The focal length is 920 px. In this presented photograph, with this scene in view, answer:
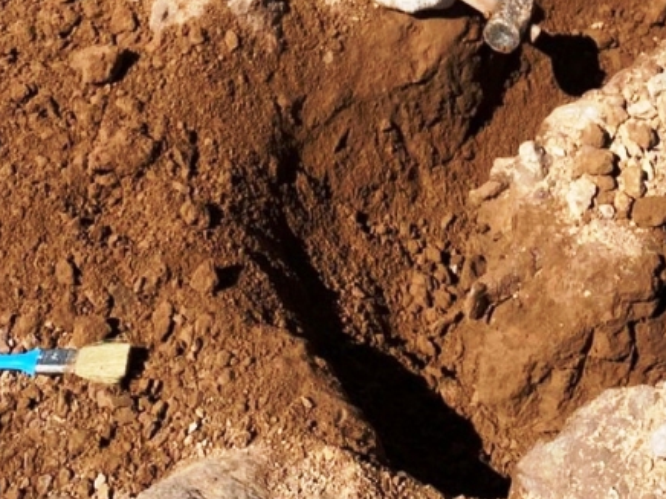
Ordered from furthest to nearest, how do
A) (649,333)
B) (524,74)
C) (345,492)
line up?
(524,74) → (649,333) → (345,492)

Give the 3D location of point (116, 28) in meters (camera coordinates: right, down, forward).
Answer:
(-0.61, -0.63, 2.69)

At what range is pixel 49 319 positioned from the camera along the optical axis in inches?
90.8

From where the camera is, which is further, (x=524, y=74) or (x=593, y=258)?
(x=524, y=74)

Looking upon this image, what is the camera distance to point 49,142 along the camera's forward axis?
2518 mm

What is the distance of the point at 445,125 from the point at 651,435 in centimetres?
121

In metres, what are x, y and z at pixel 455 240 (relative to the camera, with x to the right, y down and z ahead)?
(0.38, -0.03, 2.80)

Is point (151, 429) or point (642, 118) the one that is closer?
point (151, 429)

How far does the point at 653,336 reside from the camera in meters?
2.43

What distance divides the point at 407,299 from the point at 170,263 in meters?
0.70

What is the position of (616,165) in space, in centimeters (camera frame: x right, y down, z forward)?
(82, -24, 261)

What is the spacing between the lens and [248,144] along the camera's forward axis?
2.58 meters

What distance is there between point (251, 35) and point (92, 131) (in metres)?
0.51

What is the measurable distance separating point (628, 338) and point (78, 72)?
167 cm

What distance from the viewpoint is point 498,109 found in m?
2.95

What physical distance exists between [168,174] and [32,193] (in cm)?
34

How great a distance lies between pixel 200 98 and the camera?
101 inches

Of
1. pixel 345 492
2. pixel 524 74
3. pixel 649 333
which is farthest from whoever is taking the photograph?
pixel 524 74

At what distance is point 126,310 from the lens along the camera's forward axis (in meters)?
2.32

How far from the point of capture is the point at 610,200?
2554mm

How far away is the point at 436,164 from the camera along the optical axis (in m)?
2.87

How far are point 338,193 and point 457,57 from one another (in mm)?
555

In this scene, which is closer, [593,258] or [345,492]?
[345,492]
